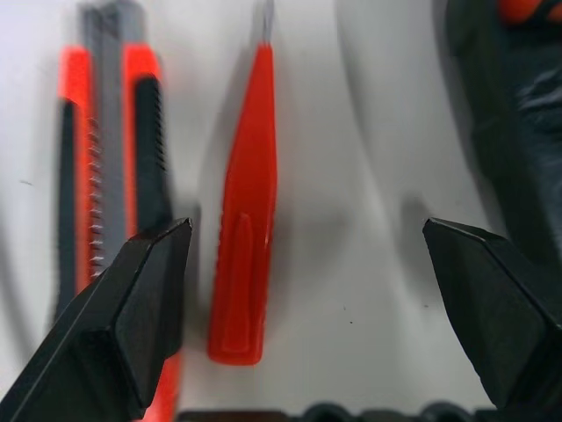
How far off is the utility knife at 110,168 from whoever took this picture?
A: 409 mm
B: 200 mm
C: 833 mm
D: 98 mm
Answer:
D
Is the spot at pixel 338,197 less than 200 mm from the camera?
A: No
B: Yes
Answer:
B
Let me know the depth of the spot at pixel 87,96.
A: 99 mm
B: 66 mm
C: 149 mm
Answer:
A
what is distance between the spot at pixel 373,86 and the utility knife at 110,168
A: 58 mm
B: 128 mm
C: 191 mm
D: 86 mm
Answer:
D
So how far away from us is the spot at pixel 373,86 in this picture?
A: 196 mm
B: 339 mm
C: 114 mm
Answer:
C
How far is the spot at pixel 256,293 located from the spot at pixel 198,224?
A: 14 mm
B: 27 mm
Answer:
B
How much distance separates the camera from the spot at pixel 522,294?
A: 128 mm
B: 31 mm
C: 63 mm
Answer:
C
